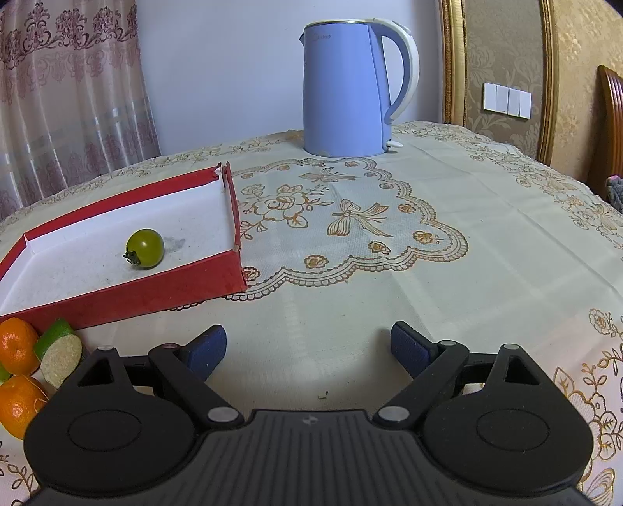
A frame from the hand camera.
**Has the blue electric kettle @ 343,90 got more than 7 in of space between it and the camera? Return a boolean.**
True

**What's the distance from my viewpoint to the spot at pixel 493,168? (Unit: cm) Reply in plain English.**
The spot at pixel 493,168 has a depth from the camera of 38.1 cm.

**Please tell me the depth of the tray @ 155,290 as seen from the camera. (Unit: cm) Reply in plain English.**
The tray @ 155,290 is at a depth of 17.0 cm.

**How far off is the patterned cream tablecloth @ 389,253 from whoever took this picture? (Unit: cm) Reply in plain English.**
The camera sees the patterned cream tablecloth @ 389,253 at a depth of 22.1 cm.

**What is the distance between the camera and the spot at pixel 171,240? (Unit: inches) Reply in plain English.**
The spot at pixel 171,240 is at a depth of 10.1 in.

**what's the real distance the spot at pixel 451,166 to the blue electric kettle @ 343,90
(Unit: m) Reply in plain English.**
The distance separating the spot at pixel 451,166 and the blue electric kettle @ 343,90 is roughly 0.197 m.

